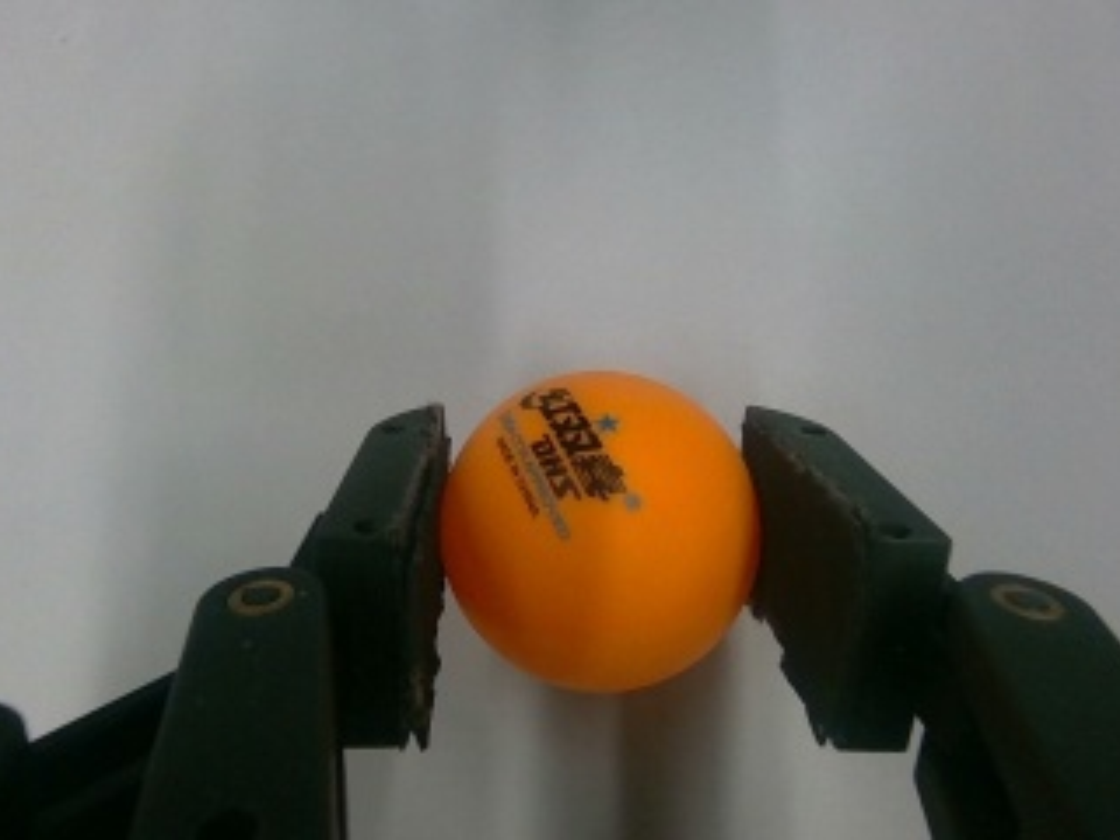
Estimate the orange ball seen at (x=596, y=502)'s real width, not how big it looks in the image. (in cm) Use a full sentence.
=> Edge to edge, the orange ball seen at (x=596, y=502) spans 3.4 centimeters.
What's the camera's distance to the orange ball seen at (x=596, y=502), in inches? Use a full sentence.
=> In this image, the depth of the orange ball seen at (x=596, y=502) is roughly 2.8 inches.
